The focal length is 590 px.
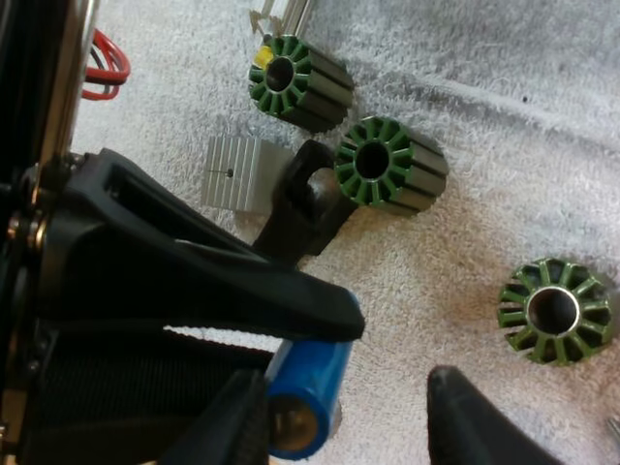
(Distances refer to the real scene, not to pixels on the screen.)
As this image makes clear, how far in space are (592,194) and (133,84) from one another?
0.302m

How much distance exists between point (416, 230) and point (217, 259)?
0.558ft

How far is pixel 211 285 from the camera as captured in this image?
12.3cm

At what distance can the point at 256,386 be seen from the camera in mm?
103

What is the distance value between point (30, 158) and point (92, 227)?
2.1cm

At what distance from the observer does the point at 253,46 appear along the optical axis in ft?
1.147

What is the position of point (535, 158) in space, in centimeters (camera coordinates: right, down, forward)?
(9.4, -3.6, 25.7)

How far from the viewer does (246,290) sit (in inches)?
4.95

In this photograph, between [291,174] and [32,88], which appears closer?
[32,88]

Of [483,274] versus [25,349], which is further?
[483,274]

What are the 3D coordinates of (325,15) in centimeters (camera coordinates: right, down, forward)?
(0.4, -12.3, 32.3)

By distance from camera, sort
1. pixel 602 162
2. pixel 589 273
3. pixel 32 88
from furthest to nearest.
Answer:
pixel 602 162 → pixel 589 273 → pixel 32 88

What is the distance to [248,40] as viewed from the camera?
0.352 metres

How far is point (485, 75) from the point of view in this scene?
0.891 ft

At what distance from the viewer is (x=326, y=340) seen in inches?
5.36

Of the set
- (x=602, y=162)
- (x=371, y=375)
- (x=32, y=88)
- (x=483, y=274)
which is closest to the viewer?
(x=32, y=88)

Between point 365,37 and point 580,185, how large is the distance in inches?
5.25

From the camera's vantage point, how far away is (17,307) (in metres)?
0.119

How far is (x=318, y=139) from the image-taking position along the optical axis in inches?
12.54

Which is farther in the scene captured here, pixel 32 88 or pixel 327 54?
pixel 327 54

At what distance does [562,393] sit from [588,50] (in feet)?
0.470

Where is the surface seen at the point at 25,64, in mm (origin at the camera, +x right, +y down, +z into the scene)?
(-57, -34, 115)
